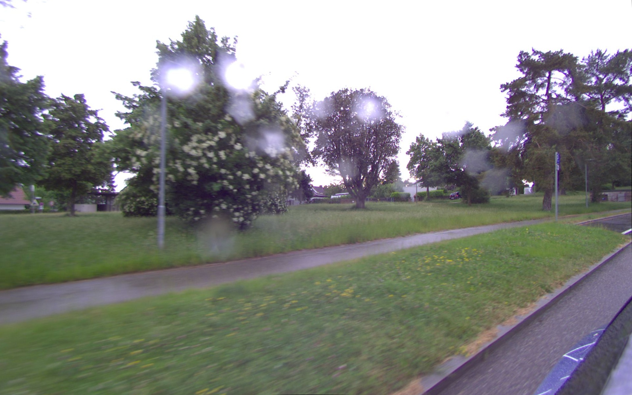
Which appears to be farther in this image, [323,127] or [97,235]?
[323,127]

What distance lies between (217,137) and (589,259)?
9.15 m

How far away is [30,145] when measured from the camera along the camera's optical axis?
1717 centimetres

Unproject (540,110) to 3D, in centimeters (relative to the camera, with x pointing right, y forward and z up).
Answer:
(1782, 2545, 625)

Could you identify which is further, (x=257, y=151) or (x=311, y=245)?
(x=257, y=151)

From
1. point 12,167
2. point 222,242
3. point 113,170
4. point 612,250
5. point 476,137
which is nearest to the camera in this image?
point 222,242

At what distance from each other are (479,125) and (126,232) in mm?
37606

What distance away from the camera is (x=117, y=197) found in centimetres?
2074

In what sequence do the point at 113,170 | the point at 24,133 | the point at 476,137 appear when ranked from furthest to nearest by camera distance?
the point at 476,137
the point at 24,133
the point at 113,170

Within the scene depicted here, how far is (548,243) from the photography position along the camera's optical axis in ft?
26.3

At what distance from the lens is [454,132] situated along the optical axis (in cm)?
3819

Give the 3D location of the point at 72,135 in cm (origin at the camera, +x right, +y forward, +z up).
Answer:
(-1792, 2451, 423)

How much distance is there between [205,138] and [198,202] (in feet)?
6.44

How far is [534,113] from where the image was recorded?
83.0ft

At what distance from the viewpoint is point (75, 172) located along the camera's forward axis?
24.5 meters

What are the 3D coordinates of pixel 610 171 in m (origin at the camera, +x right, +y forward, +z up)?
(28.51, 31.24, 2.07)

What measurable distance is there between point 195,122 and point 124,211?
50.3 ft

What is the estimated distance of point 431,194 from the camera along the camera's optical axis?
5830cm

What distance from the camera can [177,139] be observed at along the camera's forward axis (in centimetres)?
930

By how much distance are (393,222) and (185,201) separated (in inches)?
289

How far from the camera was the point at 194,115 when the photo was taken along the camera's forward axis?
9700 mm

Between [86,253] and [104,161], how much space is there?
7358 millimetres
